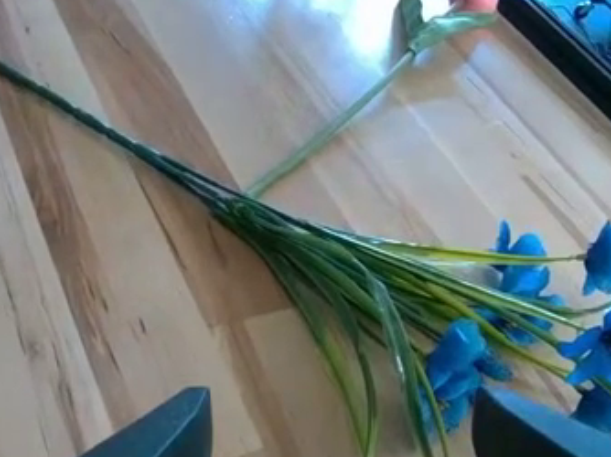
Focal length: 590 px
The off-center distance of the blue flower at (610, 351) from the gripper centerline is 9.1 centimetres right.
In the wrist camera image, pointing straight at the stem at (322, 138) requires the gripper to move up.
Along where the gripper points, the separation between its tips and the blue flower at (610, 351) is 7.9 centimetres.
The forward offset of the stem at (322, 138) from the gripper's fingertips along the tool axis is 23.0 centimetres.
